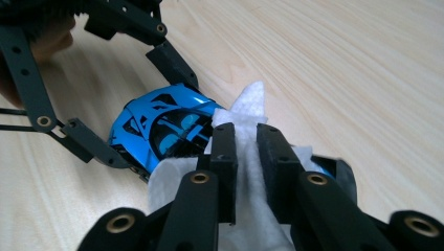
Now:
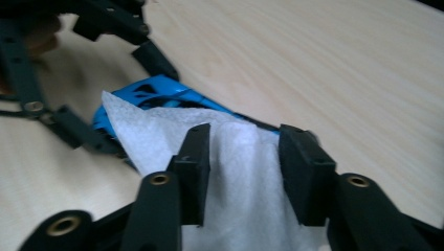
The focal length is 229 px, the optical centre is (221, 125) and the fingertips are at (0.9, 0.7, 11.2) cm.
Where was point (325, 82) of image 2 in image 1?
[359, 89]
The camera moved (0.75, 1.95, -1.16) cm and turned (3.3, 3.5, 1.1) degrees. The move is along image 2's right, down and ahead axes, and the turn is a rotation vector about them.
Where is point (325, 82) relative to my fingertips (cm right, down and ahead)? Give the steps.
Match in image 1: (359, 89)
Lens distortion: small
Corrected for the turn = (359, 89) rotated by (-3.3, -3.5, -1.1) degrees = (339, 101)
Shift in y = 101 - 82 = 19 px
Pixels from centre = 101 - 125 = -24 px
Depth = (focal length * move down - pixels from centre * move ahead) / shift = (229 * 1.95 - (-24) * (-1.16)) / 19 = (446.55 - 27.84) / 19 = 418.71 / 19 = 22.0 cm
Right of the camera = (x - centre x) * depth / focal length = (325 - 221) * 22.0 / 229 = 10.0 cm
Down from the camera = (y - centre y) * depth / focal length = (82 - 125) * 22.0 / 229 = -4.1 cm
From the fingertips = (right, down, depth) - fingertips = (10.0, -4.1, 22.0) - (0.9, 0.7, 11.2) = (9.1, -4.8, 10.8) cm
Between the fingers? no
